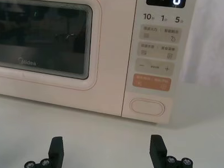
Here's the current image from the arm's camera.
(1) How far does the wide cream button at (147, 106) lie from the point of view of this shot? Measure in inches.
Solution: 14.5 in
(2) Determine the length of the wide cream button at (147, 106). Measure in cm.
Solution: 5.9 cm
